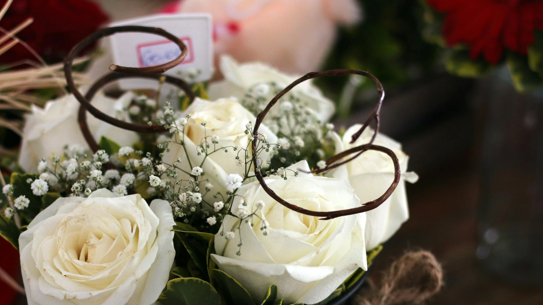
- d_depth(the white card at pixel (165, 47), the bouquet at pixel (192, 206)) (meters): 0.096
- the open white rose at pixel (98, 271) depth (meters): 0.365
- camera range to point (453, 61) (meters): 0.566
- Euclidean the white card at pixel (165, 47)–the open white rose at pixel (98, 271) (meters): 0.177
